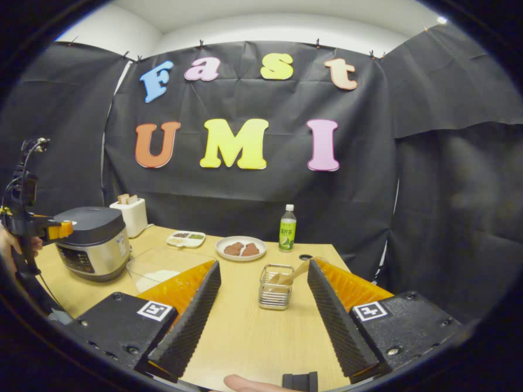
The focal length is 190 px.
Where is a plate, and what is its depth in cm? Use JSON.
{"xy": [232, 239], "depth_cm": 79.1}
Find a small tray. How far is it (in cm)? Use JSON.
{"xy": [183, 242], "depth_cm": 72.4}
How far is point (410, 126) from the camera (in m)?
0.68
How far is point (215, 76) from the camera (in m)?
0.93
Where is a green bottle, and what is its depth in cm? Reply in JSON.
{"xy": [287, 220], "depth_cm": 72.2}
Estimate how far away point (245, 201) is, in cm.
96.3
